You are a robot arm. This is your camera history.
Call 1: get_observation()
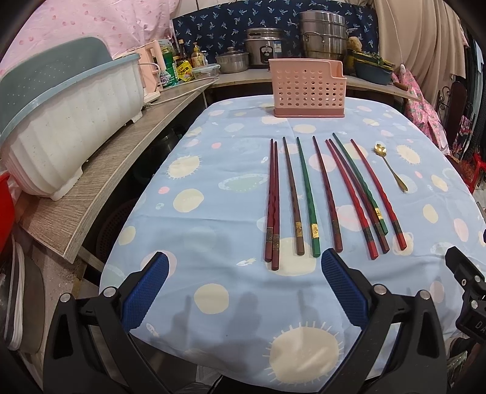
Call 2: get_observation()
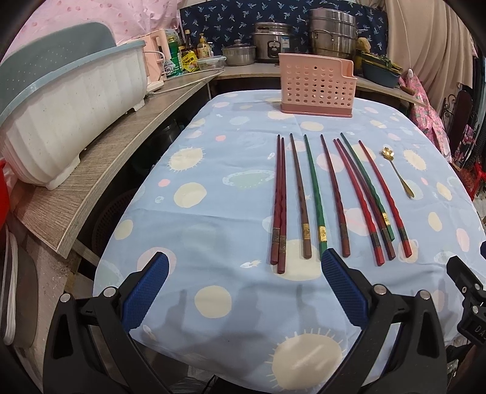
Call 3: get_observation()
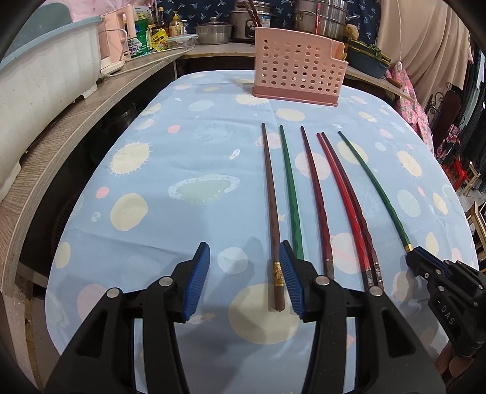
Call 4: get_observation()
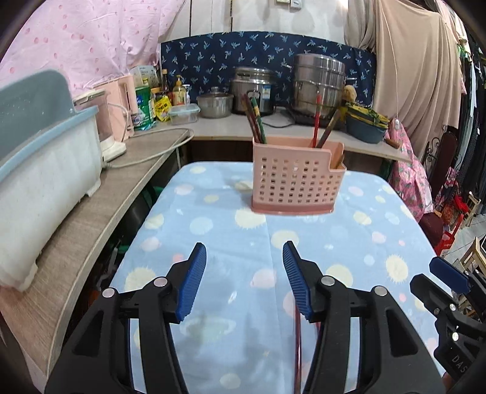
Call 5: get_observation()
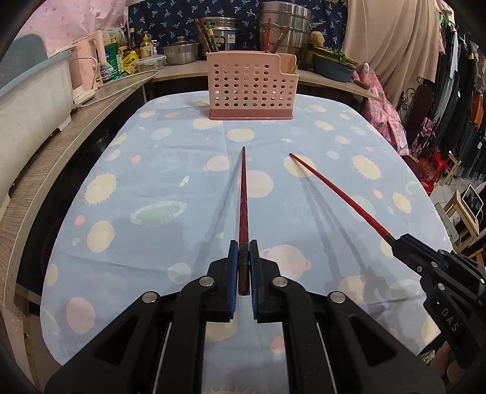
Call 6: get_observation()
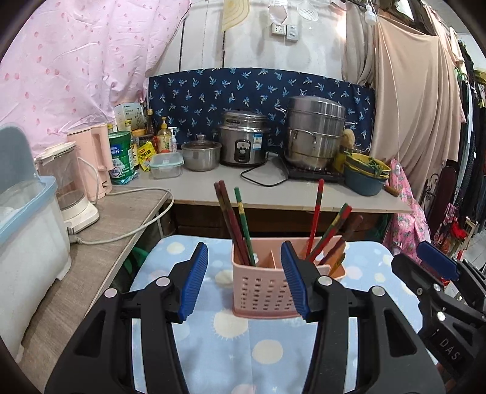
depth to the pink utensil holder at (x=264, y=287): 248 mm.
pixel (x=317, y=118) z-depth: 670 mm.
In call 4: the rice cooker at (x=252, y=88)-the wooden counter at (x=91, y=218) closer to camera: The wooden counter.
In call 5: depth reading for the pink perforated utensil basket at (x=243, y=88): 321 mm.
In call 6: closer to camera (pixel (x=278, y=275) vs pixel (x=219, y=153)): Pixel (x=278, y=275).
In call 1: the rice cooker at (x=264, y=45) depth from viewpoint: 761 mm.
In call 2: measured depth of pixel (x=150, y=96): 460 mm.
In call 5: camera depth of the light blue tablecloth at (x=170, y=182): 244 mm.
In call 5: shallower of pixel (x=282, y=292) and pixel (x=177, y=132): Pixel (x=282, y=292).
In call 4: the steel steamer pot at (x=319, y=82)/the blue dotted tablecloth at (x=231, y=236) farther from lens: The steel steamer pot.
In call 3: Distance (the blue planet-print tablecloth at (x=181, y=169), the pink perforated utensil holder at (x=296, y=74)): 273 mm.
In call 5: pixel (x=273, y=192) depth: 238 mm.
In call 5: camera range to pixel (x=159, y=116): 380 mm.
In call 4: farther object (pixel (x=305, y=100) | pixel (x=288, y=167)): Pixel (x=305, y=100).
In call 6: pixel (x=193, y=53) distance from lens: 912 mm.
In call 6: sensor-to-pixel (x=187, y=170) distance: 824 mm.
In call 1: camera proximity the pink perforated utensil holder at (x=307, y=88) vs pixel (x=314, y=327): Pixel (x=314, y=327).
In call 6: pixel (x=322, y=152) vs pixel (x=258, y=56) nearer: Pixel (x=322, y=152).
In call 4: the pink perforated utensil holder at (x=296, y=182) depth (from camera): 336 mm.
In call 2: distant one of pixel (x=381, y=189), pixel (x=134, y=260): Pixel (x=381, y=189).
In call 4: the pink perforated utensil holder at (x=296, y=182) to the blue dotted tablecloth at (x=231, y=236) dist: 156 mm.
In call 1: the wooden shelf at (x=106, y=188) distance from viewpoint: 218 mm.
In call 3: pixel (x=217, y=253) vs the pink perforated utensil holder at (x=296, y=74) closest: Pixel (x=217, y=253).
